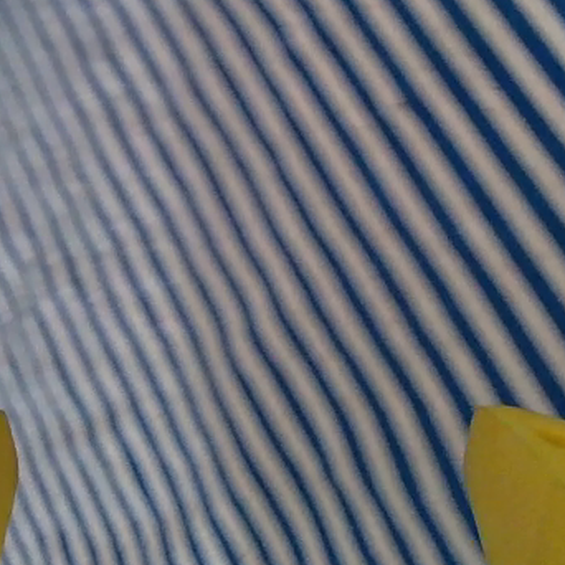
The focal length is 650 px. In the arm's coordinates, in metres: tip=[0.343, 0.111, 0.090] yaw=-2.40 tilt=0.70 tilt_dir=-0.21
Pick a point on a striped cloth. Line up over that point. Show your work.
Striped cloth: at (230, 139)
Spot straight below the gripper: (374, 365)
Error right in the image ≈ -0.039 m
Error up in the image ≈ 0.060 m
Image right, in the arm's axes = (cos(yaw), sin(yaw)) = (cos(-2.40), sin(-2.40)) = (-0.737, -0.675)
Image up, in the arm's axes = (-sin(yaw), cos(yaw)) = (0.675, -0.737)
Move = error right × image right + error up × image up = -0.039 × (-0.737, -0.675) + 0.060 × (0.675, -0.737) = (0.069, -0.018) m
Target = tip + move = (0.343, 0.111) + (0.069, -0.018) = (0.412, 0.093) m
Distance to move = √(0.069² + (-0.018)²) = 0.071 m
Lined up already (within 0.02 m)? 0.071 ≥ 0.02, so no
